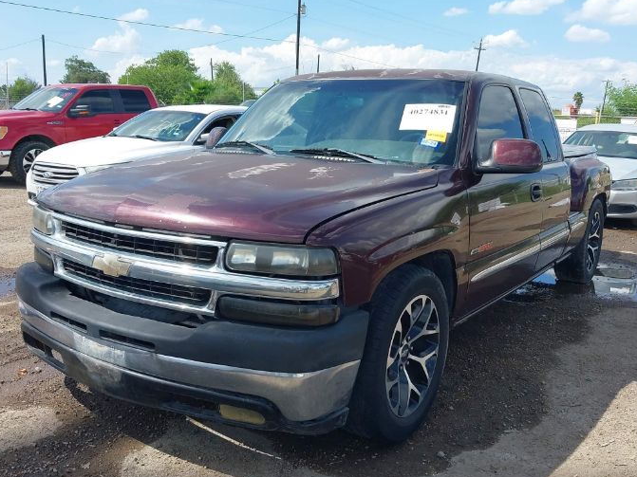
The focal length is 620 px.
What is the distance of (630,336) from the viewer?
4852 mm

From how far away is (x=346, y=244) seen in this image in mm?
2558

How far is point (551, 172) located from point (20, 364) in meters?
3.96

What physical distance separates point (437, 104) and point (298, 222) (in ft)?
5.38

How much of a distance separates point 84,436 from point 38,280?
0.81m

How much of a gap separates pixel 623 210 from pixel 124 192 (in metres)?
8.54

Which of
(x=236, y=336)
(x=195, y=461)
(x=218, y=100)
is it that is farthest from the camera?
(x=218, y=100)

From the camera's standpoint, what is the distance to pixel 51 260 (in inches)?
124

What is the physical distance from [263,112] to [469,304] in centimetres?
193

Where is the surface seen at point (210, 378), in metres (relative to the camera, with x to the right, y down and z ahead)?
(-0.43, 0.55, 2.46)

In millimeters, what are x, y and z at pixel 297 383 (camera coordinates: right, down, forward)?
(-81, 566, 2425)

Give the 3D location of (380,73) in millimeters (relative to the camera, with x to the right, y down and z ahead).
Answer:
(410, -1096, 4135)

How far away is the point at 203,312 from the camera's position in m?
2.56

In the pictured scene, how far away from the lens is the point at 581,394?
12.4 ft

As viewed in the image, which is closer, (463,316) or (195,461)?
(195,461)

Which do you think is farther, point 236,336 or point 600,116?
point 600,116

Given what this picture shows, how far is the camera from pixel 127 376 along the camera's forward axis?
261cm

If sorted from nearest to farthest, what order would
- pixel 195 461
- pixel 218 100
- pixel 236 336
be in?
pixel 236 336 < pixel 195 461 < pixel 218 100

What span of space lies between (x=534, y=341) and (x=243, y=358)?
300 cm

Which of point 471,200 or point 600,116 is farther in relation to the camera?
point 600,116

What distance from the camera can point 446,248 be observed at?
3.28 meters

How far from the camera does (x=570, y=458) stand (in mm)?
3046

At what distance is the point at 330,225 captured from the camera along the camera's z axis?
2557 mm
